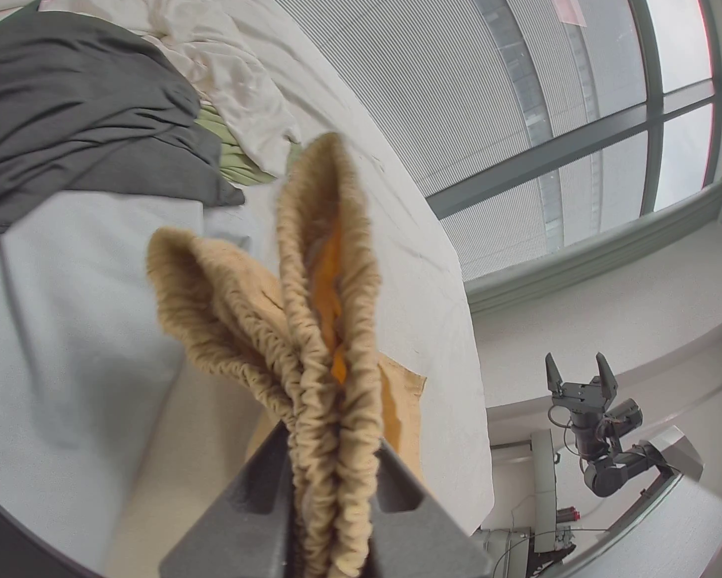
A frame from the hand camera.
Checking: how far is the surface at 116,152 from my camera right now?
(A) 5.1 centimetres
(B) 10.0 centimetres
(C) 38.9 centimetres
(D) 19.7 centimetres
(B) 10.0 centimetres
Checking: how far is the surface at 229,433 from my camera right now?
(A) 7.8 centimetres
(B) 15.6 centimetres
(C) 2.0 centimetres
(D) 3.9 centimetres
(B) 15.6 centimetres
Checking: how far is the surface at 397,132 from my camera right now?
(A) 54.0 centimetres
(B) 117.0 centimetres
(B) 117.0 centimetres
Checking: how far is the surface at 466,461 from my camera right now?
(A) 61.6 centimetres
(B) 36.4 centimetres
(A) 61.6 centimetres
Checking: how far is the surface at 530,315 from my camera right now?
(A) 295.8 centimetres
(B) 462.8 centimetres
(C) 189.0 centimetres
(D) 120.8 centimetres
(C) 189.0 centimetres
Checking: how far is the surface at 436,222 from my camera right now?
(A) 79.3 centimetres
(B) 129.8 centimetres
(B) 129.8 centimetres
